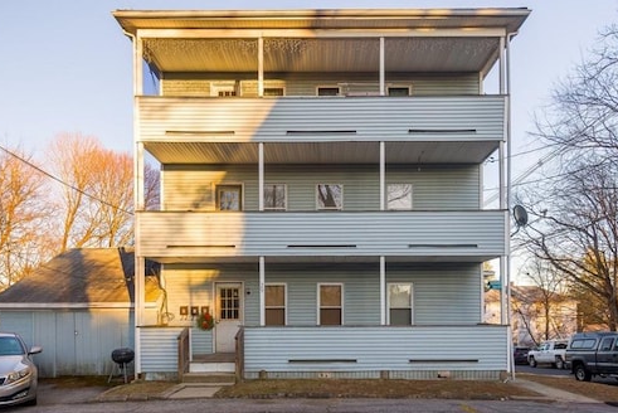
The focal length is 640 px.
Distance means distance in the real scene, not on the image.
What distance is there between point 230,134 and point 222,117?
0.48 meters

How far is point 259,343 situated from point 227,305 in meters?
2.88

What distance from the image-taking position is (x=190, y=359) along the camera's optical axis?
16387 millimetres

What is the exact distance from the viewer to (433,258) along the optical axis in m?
16.9

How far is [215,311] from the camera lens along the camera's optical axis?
18193 mm

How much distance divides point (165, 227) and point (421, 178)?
7.40 metres

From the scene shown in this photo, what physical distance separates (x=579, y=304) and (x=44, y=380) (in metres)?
41.1

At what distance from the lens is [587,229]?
36830 mm

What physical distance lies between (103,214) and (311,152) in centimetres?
2910

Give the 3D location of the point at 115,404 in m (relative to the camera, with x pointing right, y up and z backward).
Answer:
(-3.78, -3.86, -12.59)

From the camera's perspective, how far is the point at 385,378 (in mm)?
15467

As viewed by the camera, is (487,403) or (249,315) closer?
(487,403)

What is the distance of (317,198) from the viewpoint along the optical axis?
1856cm

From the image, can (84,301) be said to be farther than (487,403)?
Yes

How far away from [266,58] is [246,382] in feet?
28.3

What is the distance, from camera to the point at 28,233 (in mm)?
35637

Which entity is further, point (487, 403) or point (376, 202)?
point (376, 202)

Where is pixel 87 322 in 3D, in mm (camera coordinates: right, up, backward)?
(-6283, -3304, -18367)

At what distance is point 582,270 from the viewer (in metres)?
40.3

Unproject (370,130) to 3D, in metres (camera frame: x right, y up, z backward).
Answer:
(1.57, 1.93, -16.25)

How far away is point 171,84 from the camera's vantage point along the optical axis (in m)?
18.9
